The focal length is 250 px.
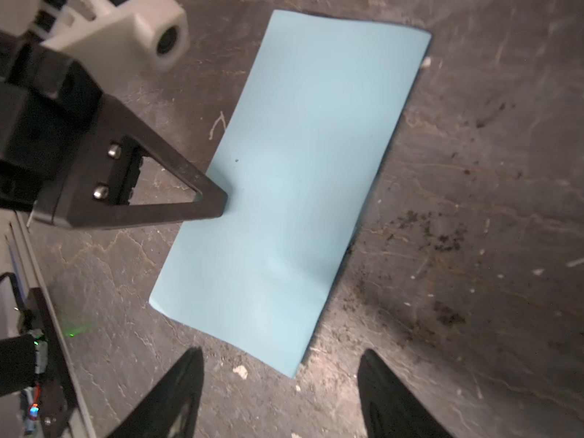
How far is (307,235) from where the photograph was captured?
0.156 m

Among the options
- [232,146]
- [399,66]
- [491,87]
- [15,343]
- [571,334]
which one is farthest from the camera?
[15,343]

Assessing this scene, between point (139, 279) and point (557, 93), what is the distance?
319 mm

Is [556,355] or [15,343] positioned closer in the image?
[556,355]

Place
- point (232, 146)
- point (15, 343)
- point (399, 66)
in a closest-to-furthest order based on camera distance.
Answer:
1. point (399, 66)
2. point (232, 146)
3. point (15, 343)

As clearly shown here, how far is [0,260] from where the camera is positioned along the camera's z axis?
0.463 meters

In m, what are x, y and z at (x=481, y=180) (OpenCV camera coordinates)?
(0.091, -0.017, 0.123)

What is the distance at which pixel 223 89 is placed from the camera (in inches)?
8.49

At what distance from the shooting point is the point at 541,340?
107 millimetres

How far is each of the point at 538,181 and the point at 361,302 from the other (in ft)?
0.314

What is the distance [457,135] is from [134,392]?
31.9 centimetres

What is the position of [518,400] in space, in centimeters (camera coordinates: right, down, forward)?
(9.5, 7.2, 10.8)

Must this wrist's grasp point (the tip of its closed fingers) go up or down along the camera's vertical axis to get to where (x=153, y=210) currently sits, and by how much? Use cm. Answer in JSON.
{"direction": "up", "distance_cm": 5.5}

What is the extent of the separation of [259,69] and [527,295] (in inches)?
7.99

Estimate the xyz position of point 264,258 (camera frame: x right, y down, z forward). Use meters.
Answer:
(-0.019, 0.025, 0.163)

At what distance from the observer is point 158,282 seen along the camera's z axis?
0.186 m

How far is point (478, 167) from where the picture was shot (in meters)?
0.124

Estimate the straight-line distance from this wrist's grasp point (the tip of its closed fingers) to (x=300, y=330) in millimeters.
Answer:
63

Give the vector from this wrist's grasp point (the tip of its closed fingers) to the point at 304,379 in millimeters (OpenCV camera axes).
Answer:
(13, 42, 58)

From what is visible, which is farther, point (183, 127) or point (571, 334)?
point (183, 127)

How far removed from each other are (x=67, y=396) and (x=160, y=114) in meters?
0.322

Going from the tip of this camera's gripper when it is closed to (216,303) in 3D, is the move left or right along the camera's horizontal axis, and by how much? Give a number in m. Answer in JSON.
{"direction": "left", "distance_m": 0.049}

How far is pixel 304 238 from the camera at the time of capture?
0.156 metres

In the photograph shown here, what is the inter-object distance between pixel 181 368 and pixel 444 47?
187mm

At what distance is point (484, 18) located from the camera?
13.0cm

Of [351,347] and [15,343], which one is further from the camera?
[15,343]

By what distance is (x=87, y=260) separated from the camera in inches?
11.75
